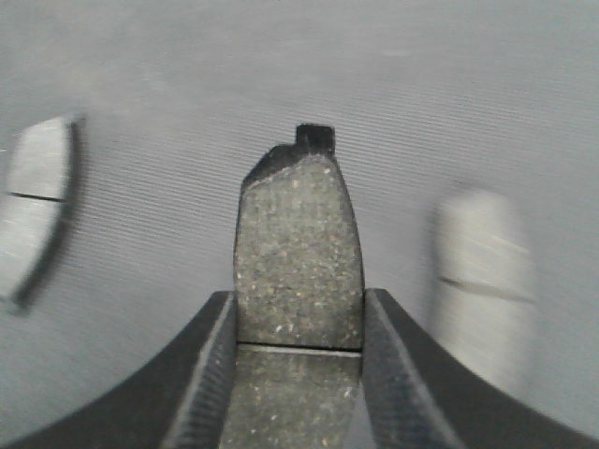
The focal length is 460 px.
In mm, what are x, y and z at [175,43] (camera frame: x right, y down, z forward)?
(-76, -102, 284)

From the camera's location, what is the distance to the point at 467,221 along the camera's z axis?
22.7cm

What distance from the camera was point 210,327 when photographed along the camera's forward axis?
0.098 metres

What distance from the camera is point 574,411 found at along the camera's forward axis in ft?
0.696

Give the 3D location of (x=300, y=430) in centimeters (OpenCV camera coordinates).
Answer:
(0.0, 5.7, 12.1)

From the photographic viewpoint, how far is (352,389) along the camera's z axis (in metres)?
0.121

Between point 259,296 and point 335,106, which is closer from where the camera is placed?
point 259,296

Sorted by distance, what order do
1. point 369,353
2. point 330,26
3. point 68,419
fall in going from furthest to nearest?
1. point 330,26
2. point 369,353
3. point 68,419

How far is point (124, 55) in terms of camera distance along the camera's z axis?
0.932 ft

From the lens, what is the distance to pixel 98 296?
0.246 metres

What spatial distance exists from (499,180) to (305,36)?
138 millimetres

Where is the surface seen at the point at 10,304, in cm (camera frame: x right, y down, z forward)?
(-15.4, 5.0, 24.9)

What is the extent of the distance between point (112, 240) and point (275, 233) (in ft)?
0.549

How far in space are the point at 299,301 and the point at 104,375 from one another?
165 mm

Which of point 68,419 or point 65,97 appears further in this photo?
point 65,97

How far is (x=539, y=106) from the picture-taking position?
0.831 ft

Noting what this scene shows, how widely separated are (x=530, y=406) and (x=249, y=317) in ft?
0.541

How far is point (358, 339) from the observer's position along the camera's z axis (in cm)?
12.0

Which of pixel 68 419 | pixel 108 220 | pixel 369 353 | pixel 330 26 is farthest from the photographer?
pixel 330 26

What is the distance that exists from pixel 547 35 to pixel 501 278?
14.7 centimetres

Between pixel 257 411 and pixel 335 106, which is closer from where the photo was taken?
pixel 257 411

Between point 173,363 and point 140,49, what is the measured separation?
249 millimetres

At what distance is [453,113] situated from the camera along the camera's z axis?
25.6 centimetres
